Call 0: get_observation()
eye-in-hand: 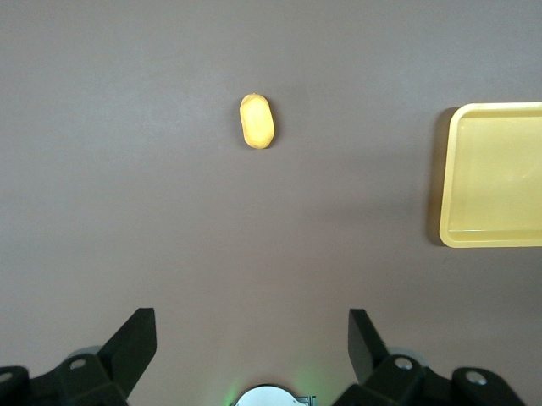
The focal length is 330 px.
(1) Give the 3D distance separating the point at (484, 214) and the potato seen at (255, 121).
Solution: About 46.5 centimetres.
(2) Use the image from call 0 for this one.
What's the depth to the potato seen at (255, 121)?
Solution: About 54.6 centimetres.
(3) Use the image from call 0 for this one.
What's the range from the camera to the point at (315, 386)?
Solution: About 70.3 centimetres.
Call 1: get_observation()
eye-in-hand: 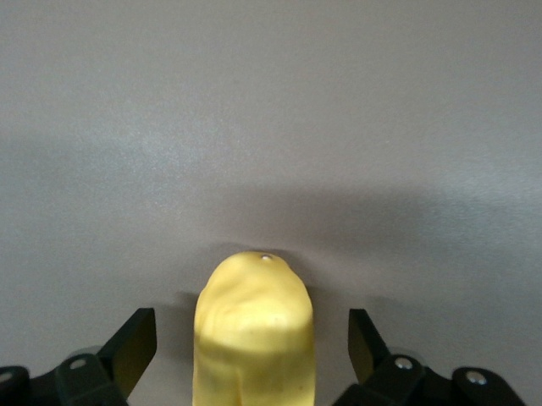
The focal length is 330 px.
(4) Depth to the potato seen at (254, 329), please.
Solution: About 12.2 centimetres.
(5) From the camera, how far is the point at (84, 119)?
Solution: About 16.4 centimetres.
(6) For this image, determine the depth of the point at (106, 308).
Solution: About 16.7 centimetres.
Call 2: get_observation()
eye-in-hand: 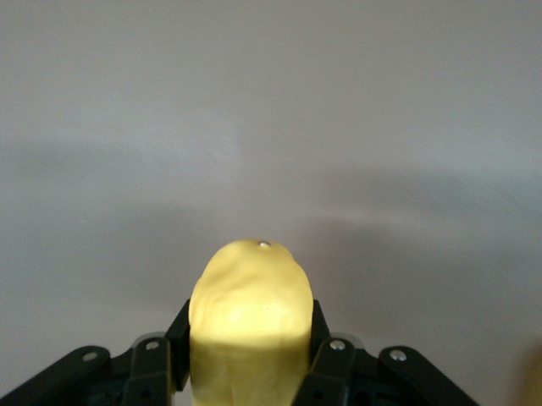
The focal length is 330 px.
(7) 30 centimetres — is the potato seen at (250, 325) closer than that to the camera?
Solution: Yes.
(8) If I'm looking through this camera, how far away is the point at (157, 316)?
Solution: About 29.1 centimetres.
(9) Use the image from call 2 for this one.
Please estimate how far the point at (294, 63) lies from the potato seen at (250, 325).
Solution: About 21.2 centimetres.
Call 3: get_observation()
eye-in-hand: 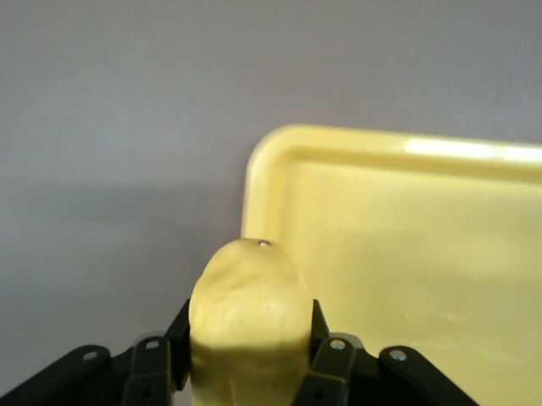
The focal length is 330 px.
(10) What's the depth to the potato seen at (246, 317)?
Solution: About 11.3 centimetres.
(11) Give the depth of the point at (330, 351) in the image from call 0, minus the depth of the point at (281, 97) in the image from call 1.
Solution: 52.6 centimetres.
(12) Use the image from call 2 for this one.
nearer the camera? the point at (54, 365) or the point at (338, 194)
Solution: The point at (54, 365).
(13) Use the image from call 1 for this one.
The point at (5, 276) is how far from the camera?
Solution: About 17.0 centimetres.
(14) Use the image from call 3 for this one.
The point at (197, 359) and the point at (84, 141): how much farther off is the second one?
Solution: About 16.9 centimetres.
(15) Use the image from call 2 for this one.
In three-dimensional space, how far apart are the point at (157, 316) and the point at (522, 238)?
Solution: About 30.8 centimetres.
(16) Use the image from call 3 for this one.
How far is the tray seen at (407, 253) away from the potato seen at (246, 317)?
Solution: About 18.5 centimetres.
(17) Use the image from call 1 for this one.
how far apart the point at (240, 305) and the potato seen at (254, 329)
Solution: About 1.0 centimetres.
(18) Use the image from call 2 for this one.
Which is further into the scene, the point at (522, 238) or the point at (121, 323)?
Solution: The point at (121, 323).
